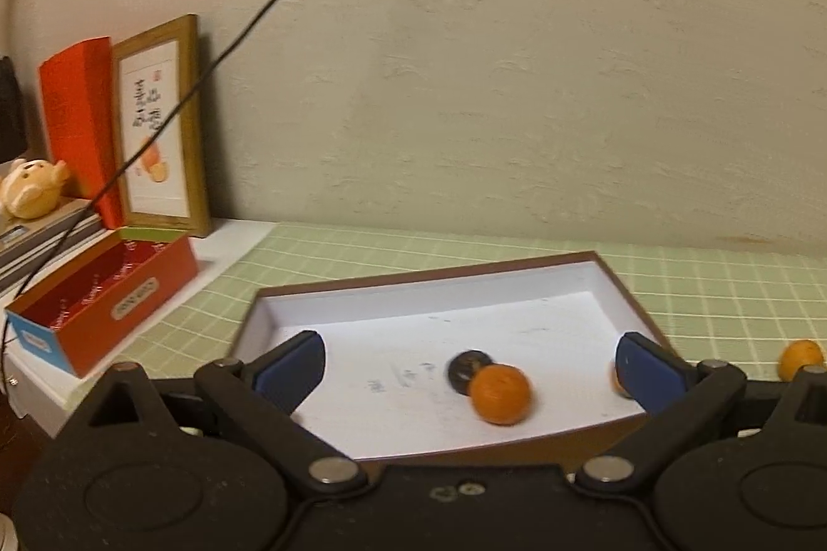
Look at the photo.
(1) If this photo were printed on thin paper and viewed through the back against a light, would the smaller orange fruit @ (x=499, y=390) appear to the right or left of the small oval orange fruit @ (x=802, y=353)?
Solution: right
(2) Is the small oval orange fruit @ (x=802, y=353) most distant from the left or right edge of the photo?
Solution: left
